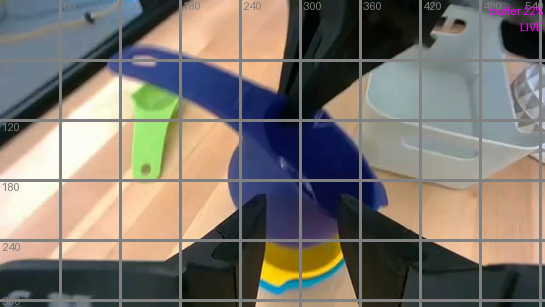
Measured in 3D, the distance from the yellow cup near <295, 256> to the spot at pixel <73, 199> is 22.8 cm.
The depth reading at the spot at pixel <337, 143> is 15.9 cm.
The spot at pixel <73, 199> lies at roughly 26.6 cm from the camera.
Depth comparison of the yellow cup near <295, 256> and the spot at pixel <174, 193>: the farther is the spot at pixel <174, 193>.
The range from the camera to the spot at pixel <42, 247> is 23.9 cm.
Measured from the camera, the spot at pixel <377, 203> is 14.5 cm away.
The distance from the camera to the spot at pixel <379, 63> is 14.0 cm.
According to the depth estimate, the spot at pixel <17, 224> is 25.1 cm from the camera.
